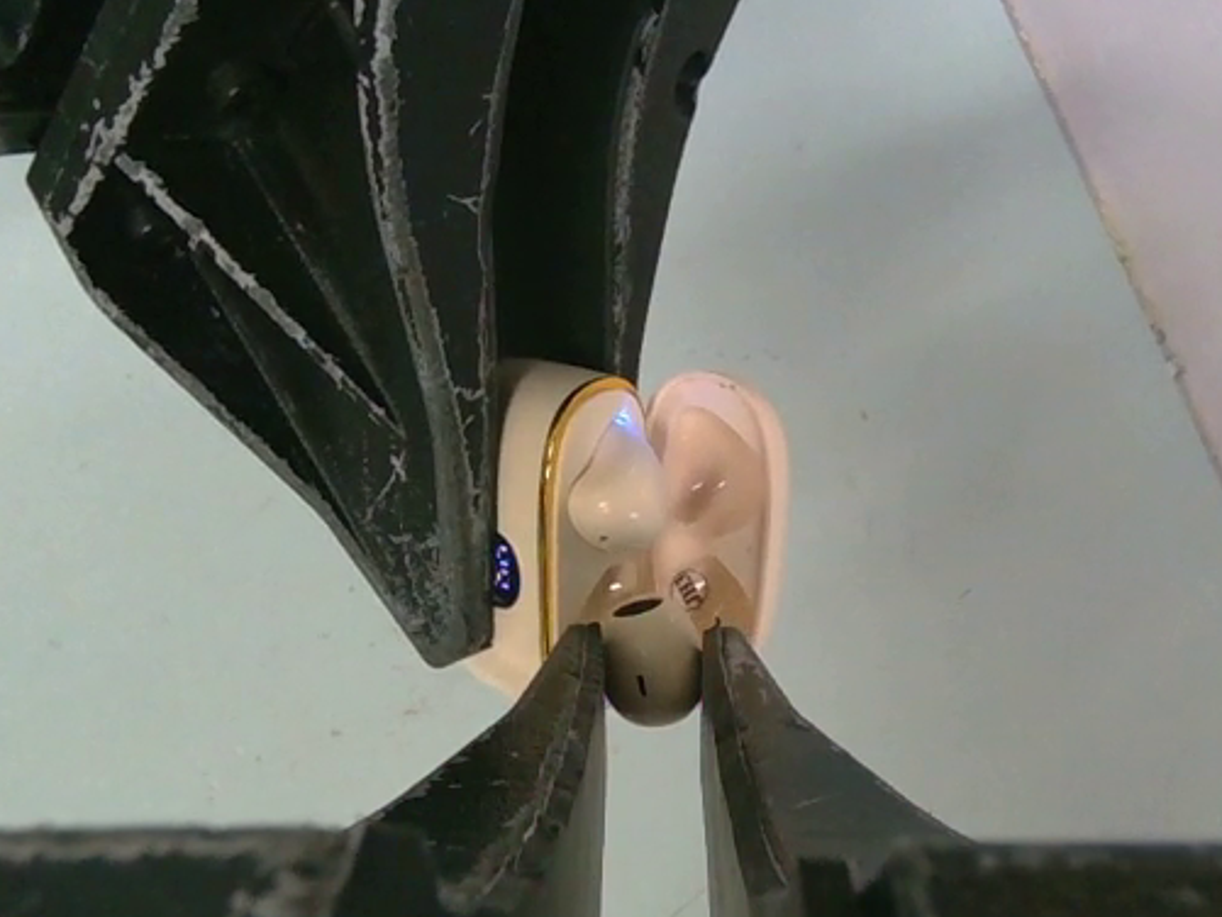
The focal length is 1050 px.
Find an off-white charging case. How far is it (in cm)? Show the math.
Location: (640, 518)
Edge pixels: (616, 708), (649, 400)
Size in pixels = √((649 - 616)² + (708 - 400)²) = 310 px
Actual size ≈ 4.5 cm
Distance from the camera = focal length · actual size / size in pixels = 1050 · 4.5 / 310 = 15.2 cm
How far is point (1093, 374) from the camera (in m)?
0.620
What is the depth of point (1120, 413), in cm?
62.5
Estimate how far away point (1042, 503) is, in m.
0.577
